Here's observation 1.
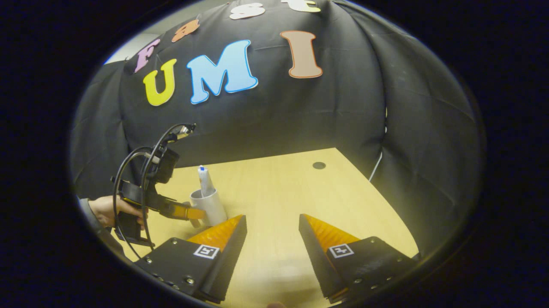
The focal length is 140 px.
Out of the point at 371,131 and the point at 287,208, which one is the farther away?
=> It's the point at 371,131.
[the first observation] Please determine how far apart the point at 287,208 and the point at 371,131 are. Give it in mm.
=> Roughly 543 mm.
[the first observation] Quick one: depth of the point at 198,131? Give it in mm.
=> Approximately 600 mm.
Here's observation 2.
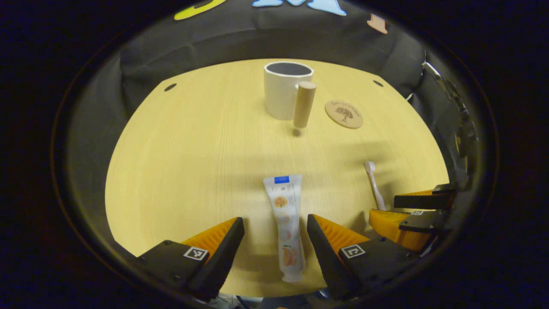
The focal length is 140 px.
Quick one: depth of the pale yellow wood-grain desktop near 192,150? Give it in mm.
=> 209 mm or so.
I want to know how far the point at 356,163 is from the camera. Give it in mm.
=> Estimated at 201 mm.
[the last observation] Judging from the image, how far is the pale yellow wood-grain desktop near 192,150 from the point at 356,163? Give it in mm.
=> Best guess: 279 mm.
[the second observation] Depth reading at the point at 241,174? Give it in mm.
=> About 190 mm from the camera.
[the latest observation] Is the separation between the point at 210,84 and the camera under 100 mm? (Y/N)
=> N.
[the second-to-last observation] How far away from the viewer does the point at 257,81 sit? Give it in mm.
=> 474 mm or so.
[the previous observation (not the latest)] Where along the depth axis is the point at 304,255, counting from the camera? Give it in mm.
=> About 210 mm from the camera.
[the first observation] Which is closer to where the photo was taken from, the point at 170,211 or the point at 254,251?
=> The point at 170,211 is in front.
